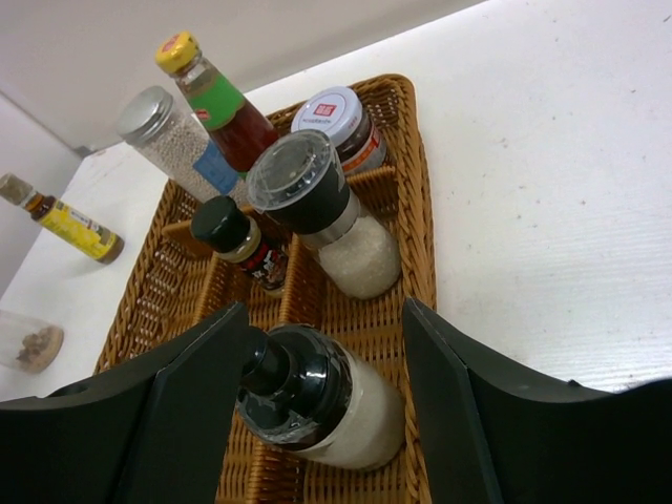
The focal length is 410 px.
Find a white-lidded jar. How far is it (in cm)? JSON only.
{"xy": [334, 112], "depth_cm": 32.3}
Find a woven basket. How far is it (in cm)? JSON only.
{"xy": [179, 284], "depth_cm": 44.1}
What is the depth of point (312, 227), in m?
0.263
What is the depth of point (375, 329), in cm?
31.8
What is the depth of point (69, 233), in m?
0.509
